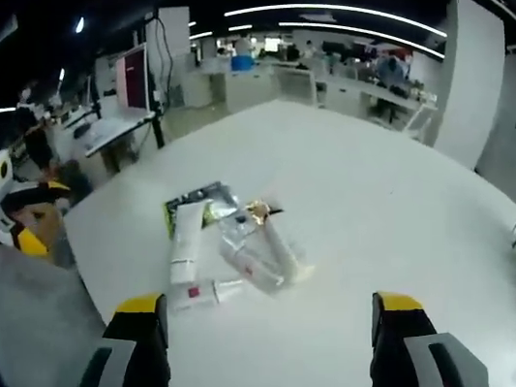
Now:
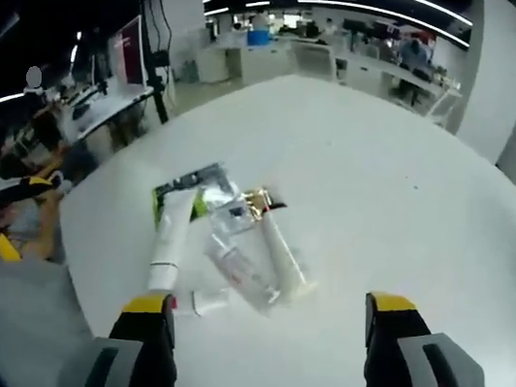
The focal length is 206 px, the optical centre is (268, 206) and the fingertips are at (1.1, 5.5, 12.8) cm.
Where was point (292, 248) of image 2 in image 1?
[292, 243]
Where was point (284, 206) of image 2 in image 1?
[281, 211]
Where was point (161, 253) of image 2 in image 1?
[179, 253]
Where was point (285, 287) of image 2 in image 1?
[289, 274]
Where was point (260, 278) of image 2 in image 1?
[268, 269]
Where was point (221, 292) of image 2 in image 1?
[236, 283]
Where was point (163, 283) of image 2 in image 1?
[184, 277]
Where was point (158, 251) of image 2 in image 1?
[176, 252]
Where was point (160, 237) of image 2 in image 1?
[176, 240]
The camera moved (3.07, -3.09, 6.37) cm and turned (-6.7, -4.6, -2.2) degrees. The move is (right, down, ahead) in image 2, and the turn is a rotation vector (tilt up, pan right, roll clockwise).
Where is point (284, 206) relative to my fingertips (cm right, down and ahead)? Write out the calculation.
In image 1: (281, 211)
Lens distortion: small
Corrected for the turn = (281, 211) rotated by (6.7, 4.6, 2.2) degrees = (298, 188)
Parallax in y = 188 - 206 = -18 px
Pixels from centre = 188 - 206 = -18 px
Depth = (focal length × move down - pixels from centre × move ahead) / parallax = (206 × (-3.09) - (-18) × 6.37) / (-18) = (-636.54 - (-114.66)) / (-18) = -521.88 / (-18) = 29.0 cm
Right of the camera = (x - centre x) × depth / focal length = (284 - 268) × 29.0 / 206 = 2.3 cm
Down from the camera = (y - centre y) × depth / focal length = (206 - 206) × 29.0 / 206 = 0.0 cm
Offset = (right, down, depth) - fingertips = (2.3, 0.0, 29.0) - (1.1, 5.5, 12.8) = (1.2, -5.5, 16.2) cm
Would the fingertips close on that exact spot? no
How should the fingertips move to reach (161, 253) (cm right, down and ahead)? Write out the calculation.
In image 1: (179, 253)
Lens distortion: too large to triangulate
Depth ≈ 24.7 cm
Right of the camera ≈ -14.5 cm
Down from the camera ≈ 6.4 cm
Offset = (right, down, depth) - fingertips = (-14.5, 6.4, 24.7) - (1.1, 5.5, 12.8) = (-15.6, 0.9, 11.9) cm
Would the fingertips close on that exact spot? no
